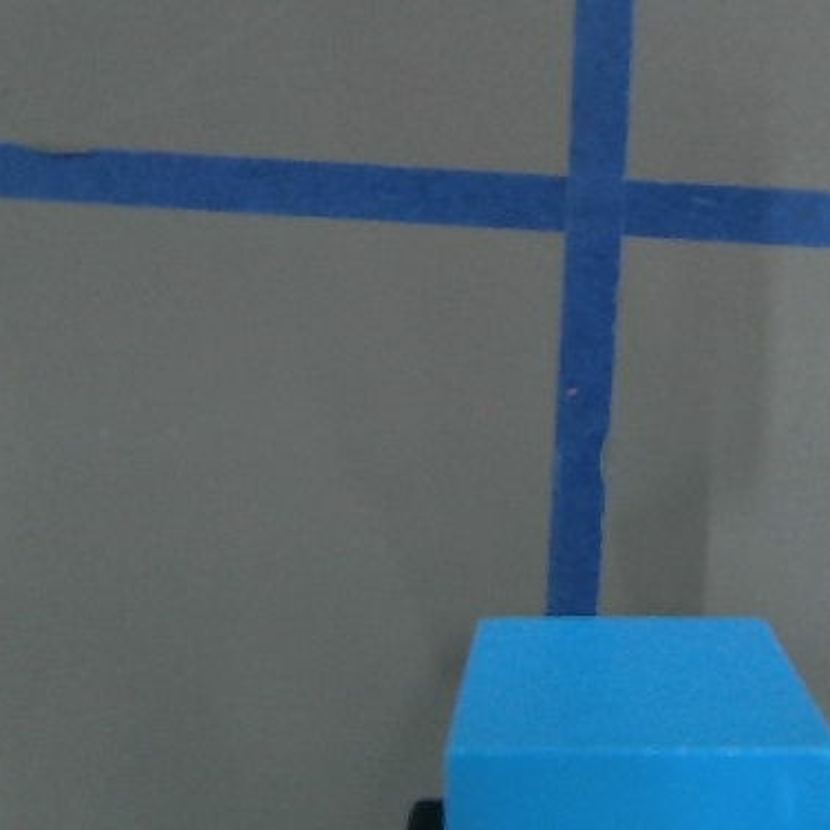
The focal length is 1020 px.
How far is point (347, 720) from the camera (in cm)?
19.9
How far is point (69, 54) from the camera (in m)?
0.179
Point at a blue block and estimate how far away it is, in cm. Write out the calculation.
Position in the image: (592, 720)
Opposite edges: (453, 724), (826, 724)
Span in pixels = 826 - 453 = 373 px
True span ≈ 4.7 cm
Distance from the camera = focal length · true span / span in pixels = 1020 · 4.7 / 373 = 12.9 cm
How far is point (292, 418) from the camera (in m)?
0.189
